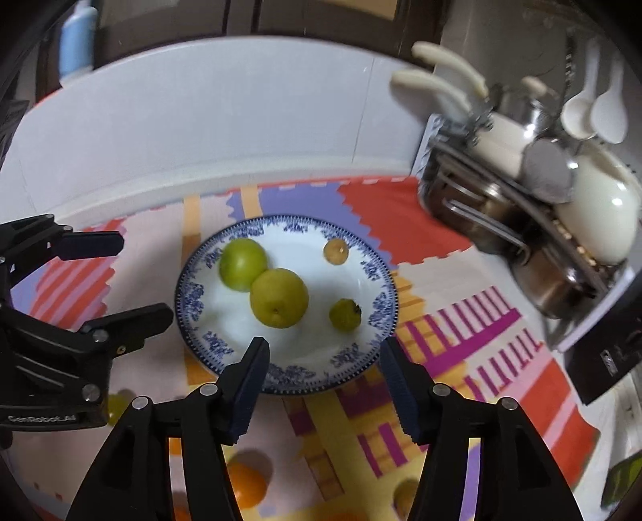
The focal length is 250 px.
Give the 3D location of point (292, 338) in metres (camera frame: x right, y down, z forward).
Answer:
(-0.028, 0.053, 0.205)

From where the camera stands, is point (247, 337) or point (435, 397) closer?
point (435, 397)

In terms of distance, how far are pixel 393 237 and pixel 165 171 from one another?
34.6 centimetres

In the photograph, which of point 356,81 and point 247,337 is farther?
point 356,81

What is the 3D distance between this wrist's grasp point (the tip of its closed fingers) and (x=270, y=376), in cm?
7.1

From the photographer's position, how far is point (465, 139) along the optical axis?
0.349 meters

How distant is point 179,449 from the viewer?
0.407 ft

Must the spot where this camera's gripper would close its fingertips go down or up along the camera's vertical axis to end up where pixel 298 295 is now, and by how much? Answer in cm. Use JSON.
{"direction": "up", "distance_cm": 2.1}

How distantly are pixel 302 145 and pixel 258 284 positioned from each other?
258mm

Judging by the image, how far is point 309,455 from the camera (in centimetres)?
14.2

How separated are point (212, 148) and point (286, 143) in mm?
112

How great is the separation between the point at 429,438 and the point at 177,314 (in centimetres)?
20.9

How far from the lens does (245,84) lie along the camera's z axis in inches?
9.51

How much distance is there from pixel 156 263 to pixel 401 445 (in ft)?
1.012

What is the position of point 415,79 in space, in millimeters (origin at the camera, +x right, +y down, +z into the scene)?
(135, -292, 262)

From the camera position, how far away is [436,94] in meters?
0.325

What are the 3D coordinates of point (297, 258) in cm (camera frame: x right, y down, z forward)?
(-3.0, -1.9, 27.3)

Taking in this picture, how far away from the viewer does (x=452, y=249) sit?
0.336 metres

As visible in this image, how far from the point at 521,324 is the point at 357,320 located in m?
0.247

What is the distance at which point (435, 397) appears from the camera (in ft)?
0.227

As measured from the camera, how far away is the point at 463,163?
0.308m

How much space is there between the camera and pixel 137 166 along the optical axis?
255 mm

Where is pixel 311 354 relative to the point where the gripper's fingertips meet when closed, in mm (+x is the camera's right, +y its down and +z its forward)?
(-12, 28, 66)

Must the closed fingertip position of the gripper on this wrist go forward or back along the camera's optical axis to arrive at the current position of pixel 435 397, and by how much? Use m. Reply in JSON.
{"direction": "back", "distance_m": 0.060}

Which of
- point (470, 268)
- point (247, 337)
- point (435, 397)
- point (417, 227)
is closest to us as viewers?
point (435, 397)

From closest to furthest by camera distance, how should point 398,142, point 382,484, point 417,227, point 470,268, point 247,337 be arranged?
point 382,484
point 247,337
point 470,268
point 417,227
point 398,142
